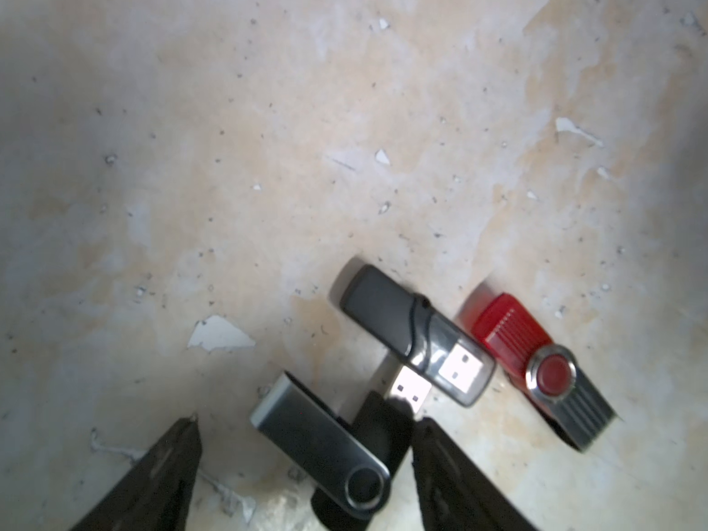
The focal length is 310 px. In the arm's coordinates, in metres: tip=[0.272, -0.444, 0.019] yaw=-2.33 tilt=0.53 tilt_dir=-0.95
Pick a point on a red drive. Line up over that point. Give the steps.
Red drive: at (539, 363)
Where the gripper would land: (314, 431)
Error right in the image ≈ 0.071 m
Error up in the image ≈ 0.019 m
Image right, in the arm's axes = (cos(yaw), sin(yaw)) = (cos(-2.33), sin(-2.33)) = (-0.688, -0.725)
Image up, in the arm's axes = (-sin(yaw), cos(yaw)) = (0.725, -0.688)
Move = error right * image right + error up * image up = 0.071 * (-0.688, -0.725) + 0.019 * (0.725, -0.688) = (-0.035, -0.065) m
Target = tip + move = (0.272, -0.444) + (-0.035, -0.065) = (0.237, -0.509) m
Distance to move = sqrt((-0.035)^2 + (-0.065)^2) = 0.074 m
Already lined up (within 0.02 m)? 0.074 >= 0.02, so no
